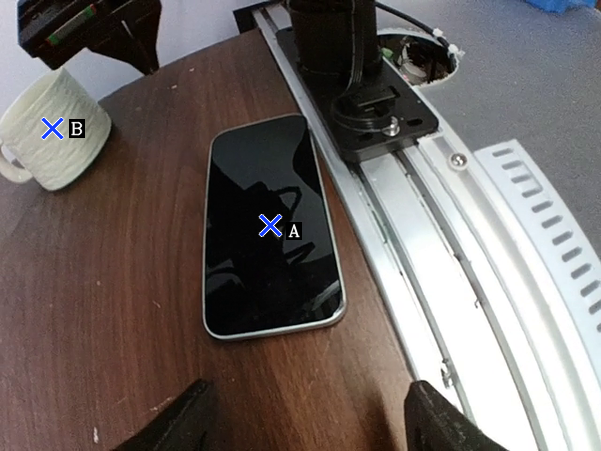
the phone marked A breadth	73 mm
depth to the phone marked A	173 mm
